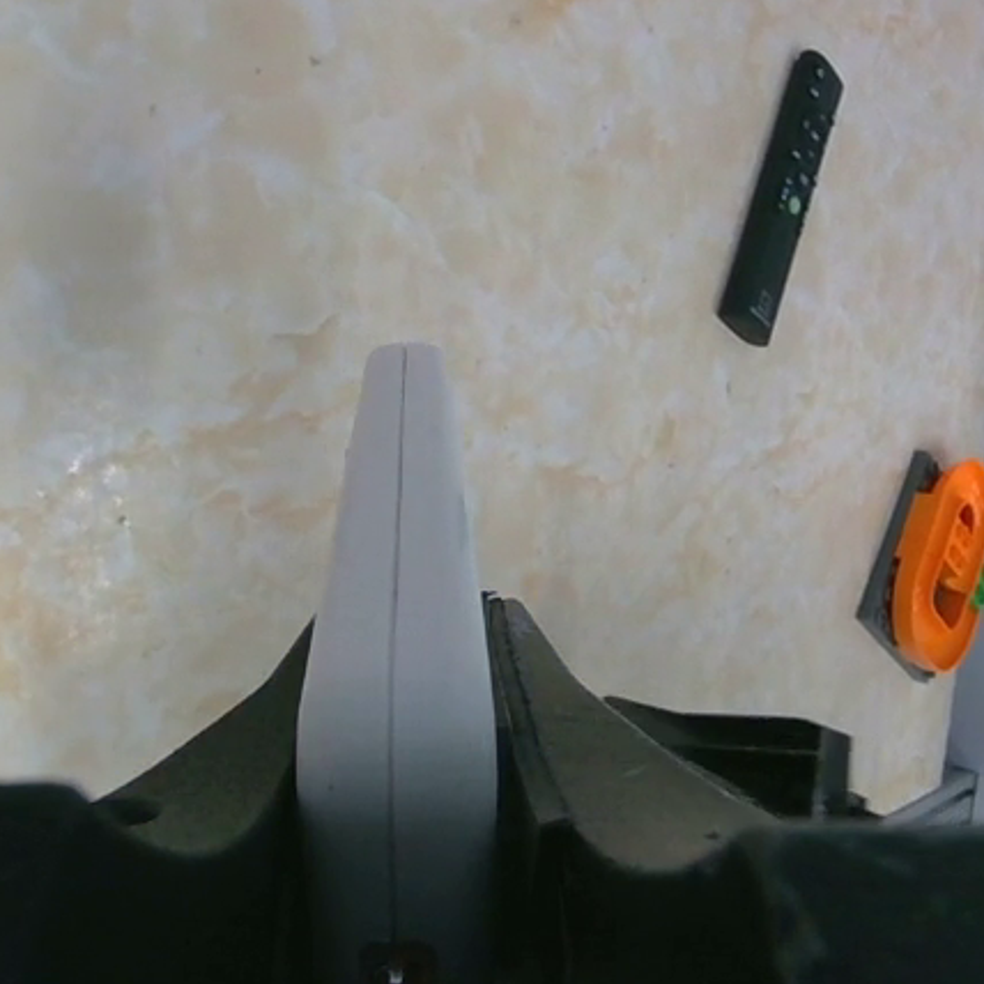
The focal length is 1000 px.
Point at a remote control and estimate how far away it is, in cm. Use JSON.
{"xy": [785, 185], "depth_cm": 51.0}
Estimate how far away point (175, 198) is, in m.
0.307
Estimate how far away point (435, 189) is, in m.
0.373
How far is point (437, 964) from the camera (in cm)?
9.0
